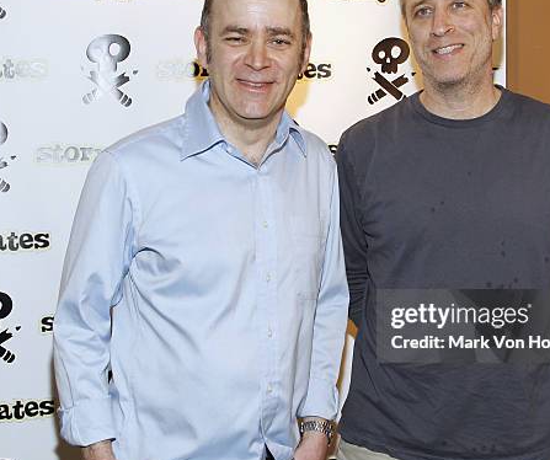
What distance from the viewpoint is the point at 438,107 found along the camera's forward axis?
186cm

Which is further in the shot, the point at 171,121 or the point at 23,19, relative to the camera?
the point at 23,19

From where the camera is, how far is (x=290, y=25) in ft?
5.42

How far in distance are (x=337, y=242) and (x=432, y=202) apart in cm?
24

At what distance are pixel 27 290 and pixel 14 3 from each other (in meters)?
0.81

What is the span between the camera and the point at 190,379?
5.27 ft

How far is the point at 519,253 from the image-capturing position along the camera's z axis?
69.7 inches

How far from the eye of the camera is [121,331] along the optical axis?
5.48 feet

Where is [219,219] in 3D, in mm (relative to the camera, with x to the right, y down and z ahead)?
(-107, -20, 1631)

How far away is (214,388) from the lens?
161cm

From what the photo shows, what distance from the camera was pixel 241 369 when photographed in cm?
162

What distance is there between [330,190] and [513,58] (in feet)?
4.39

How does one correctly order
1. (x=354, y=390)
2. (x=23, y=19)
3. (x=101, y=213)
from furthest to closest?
(x=23, y=19)
(x=354, y=390)
(x=101, y=213)

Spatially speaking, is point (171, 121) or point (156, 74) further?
point (156, 74)

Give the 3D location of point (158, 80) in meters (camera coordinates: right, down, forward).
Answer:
(-0.34, -0.43, 2.45)

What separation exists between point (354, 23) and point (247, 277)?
1190 mm

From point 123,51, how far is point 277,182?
3.06 feet

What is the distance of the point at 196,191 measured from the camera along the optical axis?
1635 millimetres

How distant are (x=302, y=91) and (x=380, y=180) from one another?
77 cm

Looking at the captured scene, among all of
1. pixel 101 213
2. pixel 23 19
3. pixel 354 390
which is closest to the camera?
pixel 101 213

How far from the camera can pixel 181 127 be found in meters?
1.69

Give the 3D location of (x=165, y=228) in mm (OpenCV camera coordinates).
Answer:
(-208, -4, 1608)
